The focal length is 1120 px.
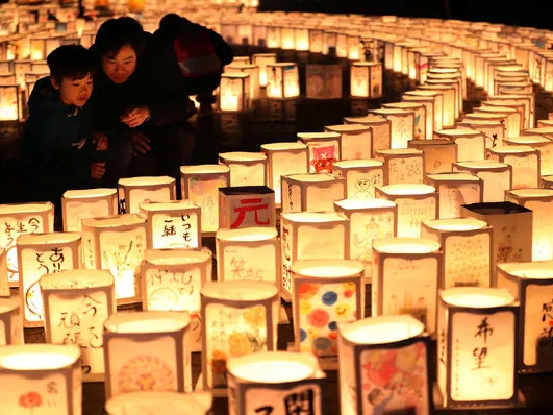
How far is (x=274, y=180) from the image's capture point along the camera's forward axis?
5016 mm

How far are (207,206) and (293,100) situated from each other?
4173mm

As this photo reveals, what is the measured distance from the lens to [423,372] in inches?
102

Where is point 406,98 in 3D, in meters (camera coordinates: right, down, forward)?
(0.75, -0.63, 6.50)

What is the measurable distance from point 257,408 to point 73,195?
6.66 ft

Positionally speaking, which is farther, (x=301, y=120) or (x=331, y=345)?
(x=301, y=120)

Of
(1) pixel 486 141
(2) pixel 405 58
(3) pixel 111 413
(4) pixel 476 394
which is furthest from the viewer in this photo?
(2) pixel 405 58

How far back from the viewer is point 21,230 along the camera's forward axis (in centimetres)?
401

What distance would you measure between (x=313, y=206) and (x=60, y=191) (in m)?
1.41

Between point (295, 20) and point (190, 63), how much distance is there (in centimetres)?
715

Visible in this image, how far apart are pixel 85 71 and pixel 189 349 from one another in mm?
2179

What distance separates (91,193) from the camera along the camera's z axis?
4.31 meters

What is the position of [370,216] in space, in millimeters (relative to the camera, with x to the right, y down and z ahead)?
(313, 30, 3745)

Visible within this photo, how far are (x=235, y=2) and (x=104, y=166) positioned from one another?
1609cm

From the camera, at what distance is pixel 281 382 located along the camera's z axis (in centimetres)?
240

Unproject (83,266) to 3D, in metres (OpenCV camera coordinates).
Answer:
(-0.64, 0.20, 3.77)

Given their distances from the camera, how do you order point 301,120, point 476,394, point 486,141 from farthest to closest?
point 301,120 > point 486,141 > point 476,394

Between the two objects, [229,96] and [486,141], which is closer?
[486,141]

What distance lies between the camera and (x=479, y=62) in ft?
27.4

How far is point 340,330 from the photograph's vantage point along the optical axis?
8.72ft

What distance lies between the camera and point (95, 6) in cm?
2004

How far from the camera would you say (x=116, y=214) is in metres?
4.25
